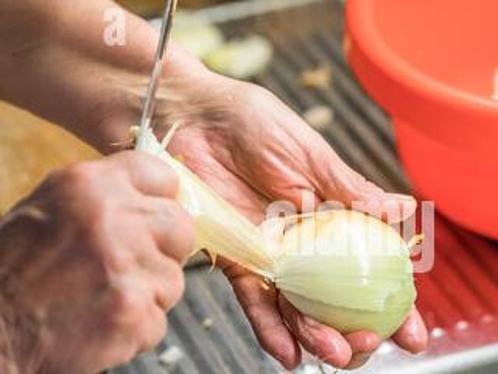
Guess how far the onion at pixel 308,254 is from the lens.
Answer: 85.0 centimeters
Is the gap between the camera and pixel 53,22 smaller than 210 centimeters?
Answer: yes
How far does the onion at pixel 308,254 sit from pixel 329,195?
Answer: 5.8 centimeters
